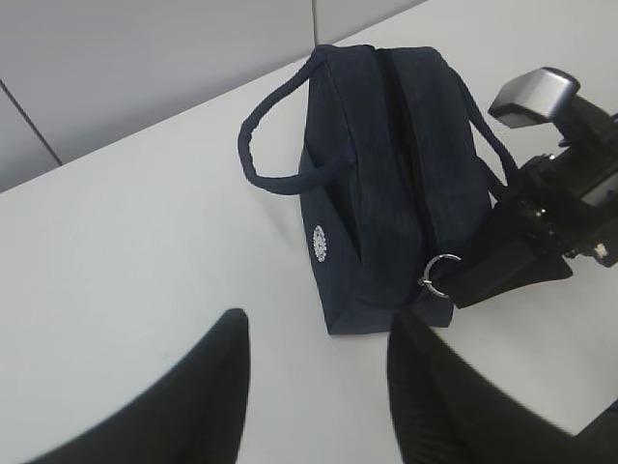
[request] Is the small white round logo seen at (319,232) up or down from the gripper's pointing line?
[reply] down
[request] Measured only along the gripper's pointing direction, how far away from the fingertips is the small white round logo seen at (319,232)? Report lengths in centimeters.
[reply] about 30.8 centimeters
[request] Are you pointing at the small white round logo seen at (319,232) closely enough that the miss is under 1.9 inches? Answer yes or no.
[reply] no
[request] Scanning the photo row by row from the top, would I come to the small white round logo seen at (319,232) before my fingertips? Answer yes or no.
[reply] yes
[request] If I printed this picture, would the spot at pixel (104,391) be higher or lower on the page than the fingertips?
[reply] lower
